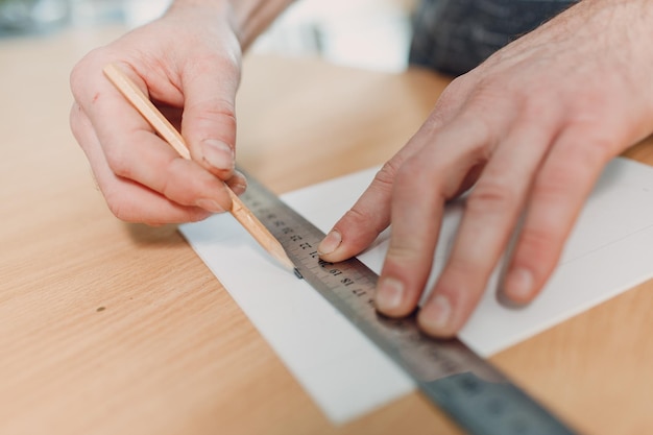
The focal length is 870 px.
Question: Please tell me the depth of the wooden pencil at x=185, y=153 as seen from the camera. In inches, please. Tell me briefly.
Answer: Around 14.5 inches.

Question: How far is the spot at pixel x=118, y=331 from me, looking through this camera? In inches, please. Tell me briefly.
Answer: It's about 13.1 inches away.

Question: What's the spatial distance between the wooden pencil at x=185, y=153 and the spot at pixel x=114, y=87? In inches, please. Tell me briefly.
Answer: Roughly 2.0 inches.

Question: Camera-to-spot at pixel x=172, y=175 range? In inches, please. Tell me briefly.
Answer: Somewhere near 14.1 inches.

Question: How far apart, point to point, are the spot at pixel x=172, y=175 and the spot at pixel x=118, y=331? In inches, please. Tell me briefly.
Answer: About 2.7 inches.

